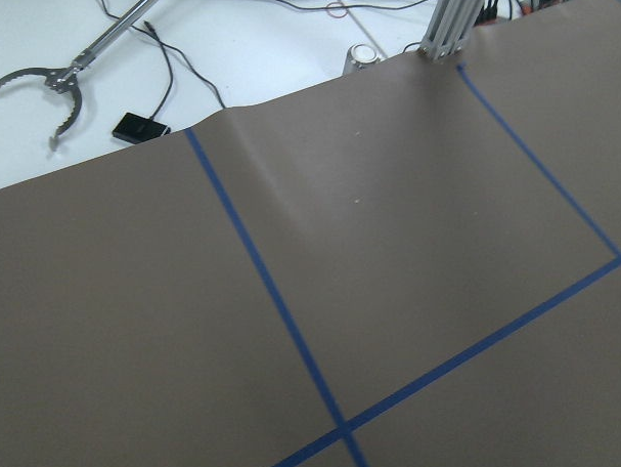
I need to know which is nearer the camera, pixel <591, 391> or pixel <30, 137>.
Pixel <591, 391>

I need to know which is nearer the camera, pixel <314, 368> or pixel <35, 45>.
Pixel <314, 368>

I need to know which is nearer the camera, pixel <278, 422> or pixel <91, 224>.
Pixel <278, 422>

